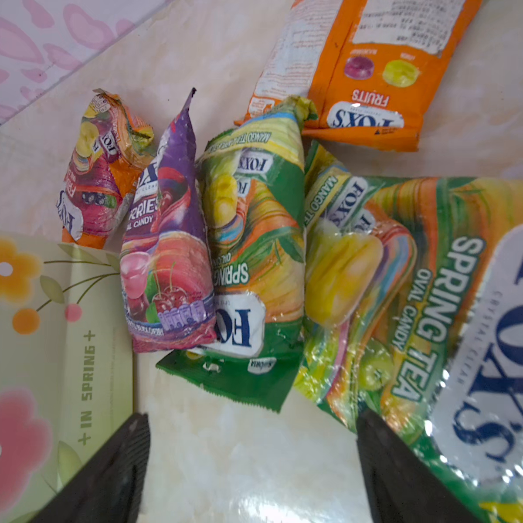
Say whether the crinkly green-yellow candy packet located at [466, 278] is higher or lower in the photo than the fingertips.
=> higher
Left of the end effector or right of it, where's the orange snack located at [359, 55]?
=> right
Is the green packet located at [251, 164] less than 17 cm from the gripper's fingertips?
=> yes
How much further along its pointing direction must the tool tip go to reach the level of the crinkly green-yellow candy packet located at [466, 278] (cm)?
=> 4.7 cm
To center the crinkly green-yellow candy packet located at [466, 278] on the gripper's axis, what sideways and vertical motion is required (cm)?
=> right 9.1 cm; up 2.7 cm
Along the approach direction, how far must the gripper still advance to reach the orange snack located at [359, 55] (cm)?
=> 13.4 cm
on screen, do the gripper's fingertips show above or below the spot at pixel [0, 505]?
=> above
